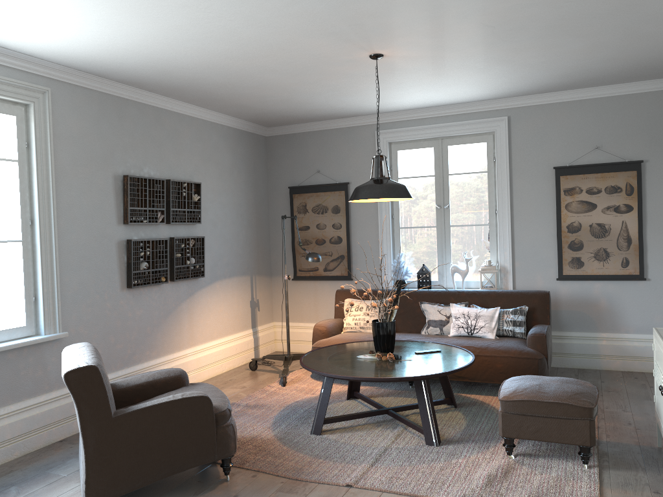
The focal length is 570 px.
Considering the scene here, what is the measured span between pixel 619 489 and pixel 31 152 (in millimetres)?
4301

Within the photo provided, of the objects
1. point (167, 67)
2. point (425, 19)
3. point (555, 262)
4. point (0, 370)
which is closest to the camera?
point (425, 19)

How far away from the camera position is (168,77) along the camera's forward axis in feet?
15.3

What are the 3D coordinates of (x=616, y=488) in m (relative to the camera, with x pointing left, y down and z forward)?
(-1.54, 1.31, 3.10)

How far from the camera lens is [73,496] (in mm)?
3240

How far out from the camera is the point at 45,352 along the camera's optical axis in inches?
163

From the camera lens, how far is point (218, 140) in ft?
20.2

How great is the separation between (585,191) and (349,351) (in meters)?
2.89

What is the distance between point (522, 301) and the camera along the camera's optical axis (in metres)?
5.33

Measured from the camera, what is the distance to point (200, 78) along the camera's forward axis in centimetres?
471

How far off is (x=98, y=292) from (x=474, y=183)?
3860 mm

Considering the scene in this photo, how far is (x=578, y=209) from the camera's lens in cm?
564

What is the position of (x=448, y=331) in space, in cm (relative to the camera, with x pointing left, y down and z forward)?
(-109, 81, 537)

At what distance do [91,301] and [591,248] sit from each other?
15.0 ft

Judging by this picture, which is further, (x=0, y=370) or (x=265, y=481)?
(x=0, y=370)

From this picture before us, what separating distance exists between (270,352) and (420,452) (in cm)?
355

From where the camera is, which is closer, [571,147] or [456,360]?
[456,360]

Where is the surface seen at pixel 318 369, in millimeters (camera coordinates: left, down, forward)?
(93, 868, 4004)

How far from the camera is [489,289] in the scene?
5876mm

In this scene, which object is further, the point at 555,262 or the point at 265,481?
the point at 555,262

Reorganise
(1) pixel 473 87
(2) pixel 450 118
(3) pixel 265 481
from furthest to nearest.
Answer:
(2) pixel 450 118 > (1) pixel 473 87 > (3) pixel 265 481

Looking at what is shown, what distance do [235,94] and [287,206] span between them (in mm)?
1963

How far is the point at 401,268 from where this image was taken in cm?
629
